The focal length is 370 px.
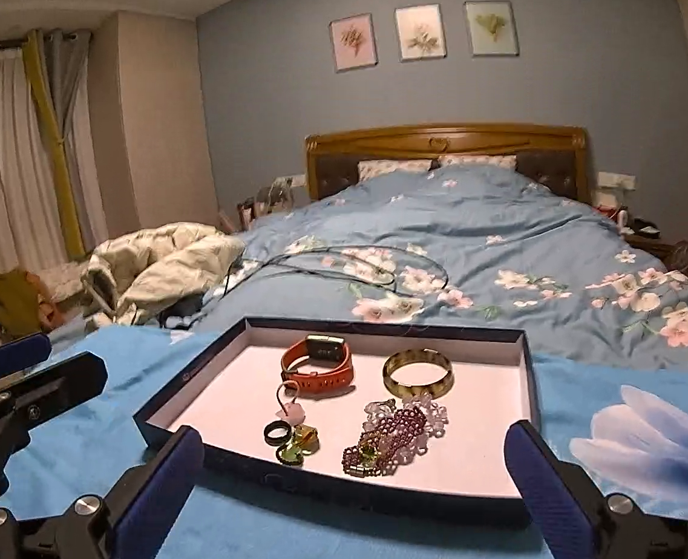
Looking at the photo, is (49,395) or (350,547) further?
(350,547)

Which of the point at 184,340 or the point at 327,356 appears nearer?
the point at 327,356

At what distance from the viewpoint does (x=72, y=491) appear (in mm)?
204

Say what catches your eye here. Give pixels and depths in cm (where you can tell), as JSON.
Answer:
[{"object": "orange smartwatch", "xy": [317, 366]}, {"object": "pink charm", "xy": [293, 409], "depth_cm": 28.3}, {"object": "purple bead bracelet", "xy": [391, 439]}, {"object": "blue flower-print cloth", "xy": [653, 451], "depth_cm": 18.0}, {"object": "amber bangle", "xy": [418, 372]}, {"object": "green-yellow ring", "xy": [302, 446]}]

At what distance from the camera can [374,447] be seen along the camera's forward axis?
238 mm

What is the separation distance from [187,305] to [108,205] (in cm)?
214.1

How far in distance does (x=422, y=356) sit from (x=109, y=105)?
281.0cm

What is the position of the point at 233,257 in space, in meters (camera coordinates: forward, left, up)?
(1.097, 0.335, 0.072)

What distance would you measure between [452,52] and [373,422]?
2391 mm

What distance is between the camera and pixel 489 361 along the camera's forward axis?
0.320 meters

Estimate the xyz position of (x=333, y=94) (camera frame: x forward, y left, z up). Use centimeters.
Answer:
(235.4, 7.6, 128.8)

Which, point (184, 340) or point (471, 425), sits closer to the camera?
point (471, 425)

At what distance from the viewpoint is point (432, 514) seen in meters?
0.175

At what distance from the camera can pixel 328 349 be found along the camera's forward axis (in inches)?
13.91

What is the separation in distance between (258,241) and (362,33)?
1.744 metres

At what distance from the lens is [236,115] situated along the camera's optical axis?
269.2cm

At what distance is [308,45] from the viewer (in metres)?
2.276

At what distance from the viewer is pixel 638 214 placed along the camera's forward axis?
5.896 ft
